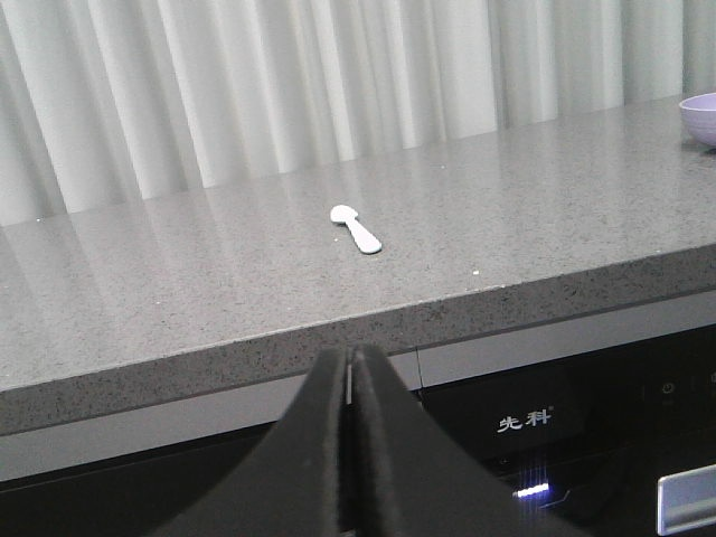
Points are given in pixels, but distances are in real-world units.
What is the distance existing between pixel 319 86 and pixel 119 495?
2.574 ft

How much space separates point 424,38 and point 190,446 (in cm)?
84.3

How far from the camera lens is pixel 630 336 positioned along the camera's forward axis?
49.9cm

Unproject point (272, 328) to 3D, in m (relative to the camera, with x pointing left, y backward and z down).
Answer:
(0.059, -0.458, 0.067)

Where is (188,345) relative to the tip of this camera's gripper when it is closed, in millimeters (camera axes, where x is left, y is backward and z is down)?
(128, -336, 50)

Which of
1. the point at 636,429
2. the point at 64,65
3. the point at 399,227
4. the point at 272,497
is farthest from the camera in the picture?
the point at 64,65

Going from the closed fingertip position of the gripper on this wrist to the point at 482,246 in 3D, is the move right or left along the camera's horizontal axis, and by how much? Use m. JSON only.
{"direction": "right", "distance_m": 0.133}

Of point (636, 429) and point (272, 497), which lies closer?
point (272, 497)

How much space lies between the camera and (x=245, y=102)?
1.06 m

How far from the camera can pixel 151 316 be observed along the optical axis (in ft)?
1.73

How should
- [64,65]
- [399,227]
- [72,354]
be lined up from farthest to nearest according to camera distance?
[64,65] → [399,227] → [72,354]

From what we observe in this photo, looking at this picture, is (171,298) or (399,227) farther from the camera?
(399,227)

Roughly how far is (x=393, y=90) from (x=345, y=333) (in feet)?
2.36

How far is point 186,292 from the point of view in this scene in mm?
568

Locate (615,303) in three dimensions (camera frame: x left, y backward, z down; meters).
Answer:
(-0.227, -0.468, 0.048)

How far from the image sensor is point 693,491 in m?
0.57

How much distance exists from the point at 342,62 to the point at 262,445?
3.304ft

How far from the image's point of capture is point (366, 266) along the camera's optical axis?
54.5cm

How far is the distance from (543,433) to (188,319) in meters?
0.34

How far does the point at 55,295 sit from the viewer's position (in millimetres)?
633

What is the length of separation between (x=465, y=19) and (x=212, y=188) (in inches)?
22.10

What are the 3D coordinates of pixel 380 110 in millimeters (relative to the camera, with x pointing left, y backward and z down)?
(-71, -1091, -268)

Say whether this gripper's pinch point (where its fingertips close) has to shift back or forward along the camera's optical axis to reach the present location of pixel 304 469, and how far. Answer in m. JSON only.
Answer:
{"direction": "back", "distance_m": 0.047}

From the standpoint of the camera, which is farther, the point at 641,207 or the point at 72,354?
the point at 641,207

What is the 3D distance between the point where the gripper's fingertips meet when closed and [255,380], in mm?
365

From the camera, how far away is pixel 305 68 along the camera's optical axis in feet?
3.45

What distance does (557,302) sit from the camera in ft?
1.52
